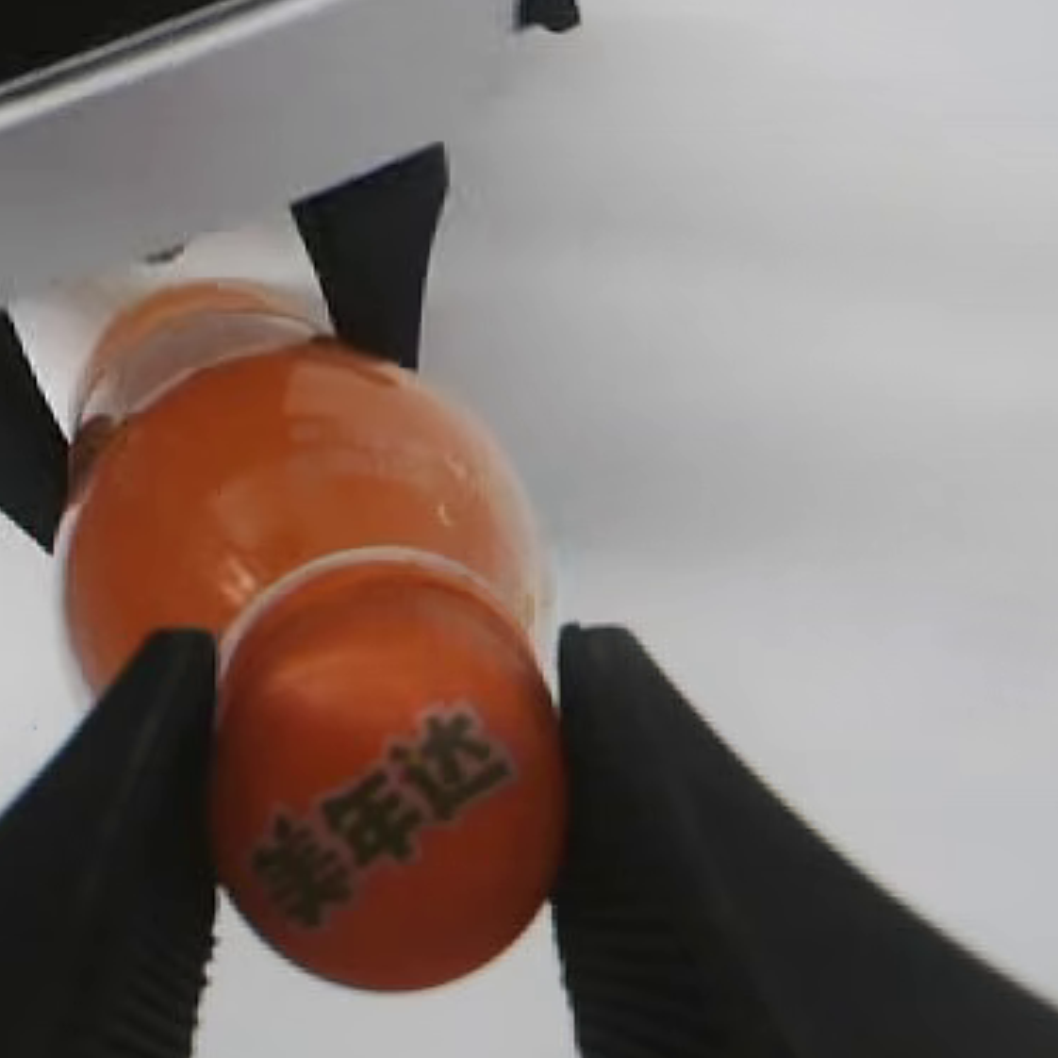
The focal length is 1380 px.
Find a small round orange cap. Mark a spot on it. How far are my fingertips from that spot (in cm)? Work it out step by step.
Where the fingertips would meet: at (391, 743), depth ≈ 12.1 cm
Small round orange cap: at (388, 793), depth ≈ 10.2 cm
Ahead = object depth - fingertip depth = 10.2 - 12.1 = -1.9 cm
Right of the fingertips ≈ 0.0 cm
Down from the fingertips ≈ 0.0 cm
Total distance = √(ahead² + right² + down²) = √((-1.9)² + 0.0² + 0.0²) = 1.9 cm
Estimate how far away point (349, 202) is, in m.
0.213
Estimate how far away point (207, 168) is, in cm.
14.0
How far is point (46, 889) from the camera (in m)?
0.080
